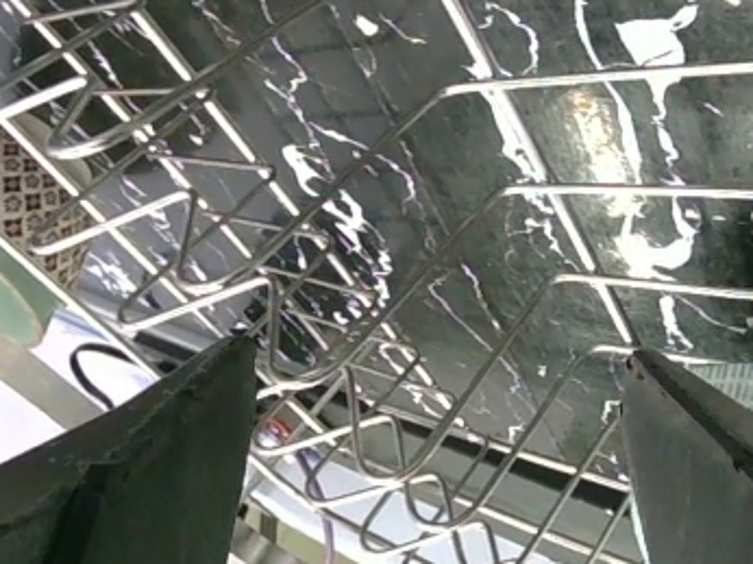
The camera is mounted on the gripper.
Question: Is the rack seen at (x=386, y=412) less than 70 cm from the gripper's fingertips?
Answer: yes

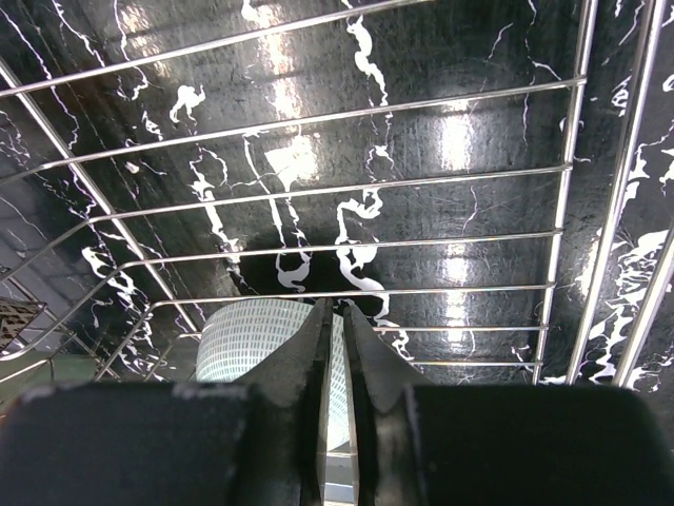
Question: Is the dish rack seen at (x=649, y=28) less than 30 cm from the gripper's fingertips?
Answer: yes

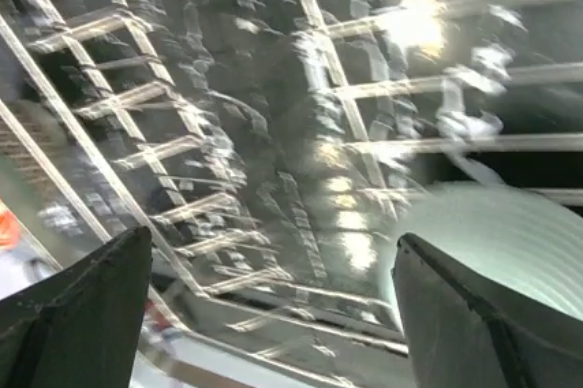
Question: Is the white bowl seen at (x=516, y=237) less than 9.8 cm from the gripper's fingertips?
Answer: no

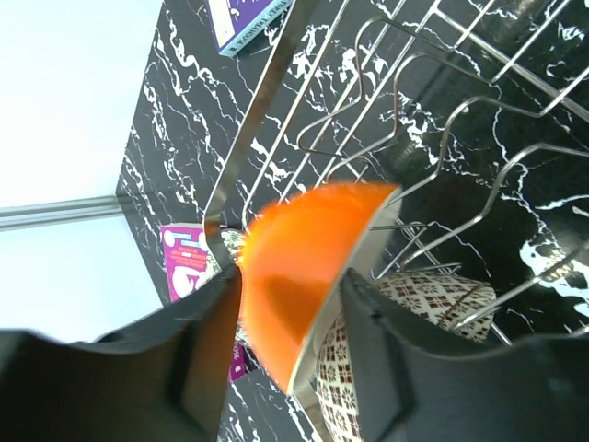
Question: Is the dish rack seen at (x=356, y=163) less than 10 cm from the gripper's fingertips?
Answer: no

